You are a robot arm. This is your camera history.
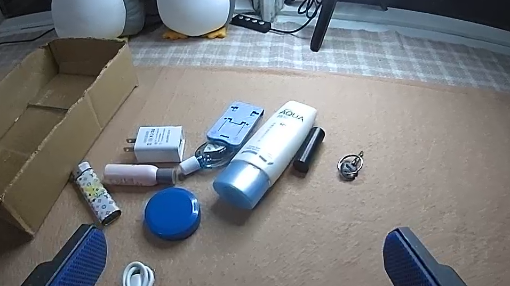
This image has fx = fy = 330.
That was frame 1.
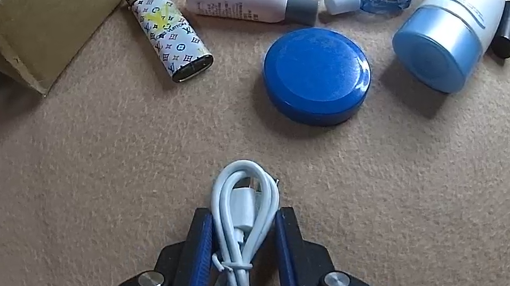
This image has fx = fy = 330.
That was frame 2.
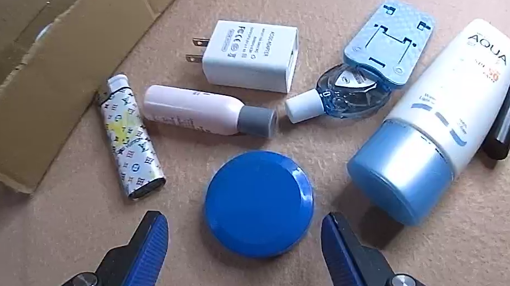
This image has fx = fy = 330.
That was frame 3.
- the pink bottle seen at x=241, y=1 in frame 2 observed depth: 163 millimeters
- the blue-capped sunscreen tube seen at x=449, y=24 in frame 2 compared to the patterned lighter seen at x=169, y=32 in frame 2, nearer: the blue-capped sunscreen tube
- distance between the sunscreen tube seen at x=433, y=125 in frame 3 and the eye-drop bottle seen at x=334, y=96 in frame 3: 52 millimeters
